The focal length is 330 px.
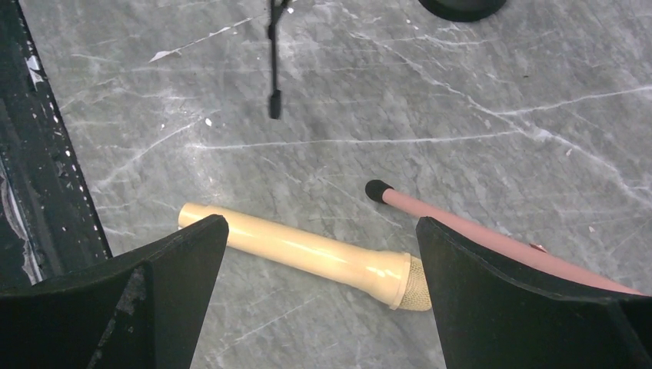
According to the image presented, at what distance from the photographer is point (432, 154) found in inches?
12.88

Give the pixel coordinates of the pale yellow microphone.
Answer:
(307, 250)

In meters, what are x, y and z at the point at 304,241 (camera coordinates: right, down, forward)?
(-0.024, 0.050, 0.290)

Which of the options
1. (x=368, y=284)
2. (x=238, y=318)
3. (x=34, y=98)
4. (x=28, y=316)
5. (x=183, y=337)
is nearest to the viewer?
(x=28, y=316)

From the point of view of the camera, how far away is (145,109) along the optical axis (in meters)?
0.33

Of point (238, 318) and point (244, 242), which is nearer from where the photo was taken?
point (244, 242)

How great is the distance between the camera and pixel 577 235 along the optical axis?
0.32 m

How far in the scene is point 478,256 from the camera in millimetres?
96

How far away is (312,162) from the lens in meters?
0.33

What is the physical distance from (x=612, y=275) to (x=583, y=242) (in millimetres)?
40

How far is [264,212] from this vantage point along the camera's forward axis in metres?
0.32

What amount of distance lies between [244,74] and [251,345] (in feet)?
0.86

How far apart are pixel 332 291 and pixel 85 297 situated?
0.27 metres

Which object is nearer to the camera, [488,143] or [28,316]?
[28,316]

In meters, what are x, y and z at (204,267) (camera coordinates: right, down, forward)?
(-0.048, 0.032, 0.126)

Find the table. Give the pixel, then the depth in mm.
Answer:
(461, 115), 331 mm

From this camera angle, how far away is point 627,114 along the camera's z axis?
33.0 centimetres

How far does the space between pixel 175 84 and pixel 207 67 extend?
36 millimetres

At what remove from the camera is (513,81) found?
0.33 meters
